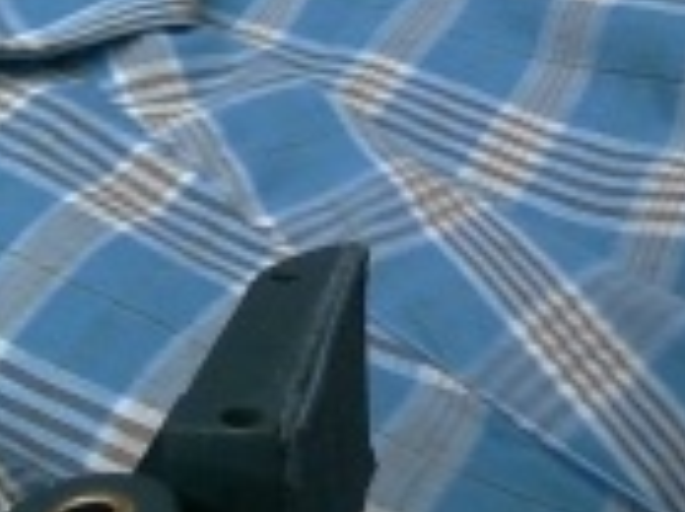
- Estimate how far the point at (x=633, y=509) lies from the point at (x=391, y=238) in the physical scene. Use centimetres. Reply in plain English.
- Straight-line distance, the point at (x=391, y=238) to the point at (x=633, y=509): 6.4 centimetres.
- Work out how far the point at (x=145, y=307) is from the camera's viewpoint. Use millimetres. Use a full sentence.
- Along the camera's viewing axis, the point at (x=145, y=307) is 179 millimetres out.
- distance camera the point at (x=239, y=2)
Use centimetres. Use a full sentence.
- The camera is separated from the point at (x=239, y=2) by 23.2 centimetres.
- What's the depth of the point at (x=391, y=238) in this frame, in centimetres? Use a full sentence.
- The camera is separated from the point at (x=391, y=238) by 18.4 centimetres.
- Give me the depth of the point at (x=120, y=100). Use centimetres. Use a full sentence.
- The range from the camera to the point at (x=120, y=100) is 20.8 centimetres.
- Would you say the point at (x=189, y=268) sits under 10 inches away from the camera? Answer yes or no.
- Yes.
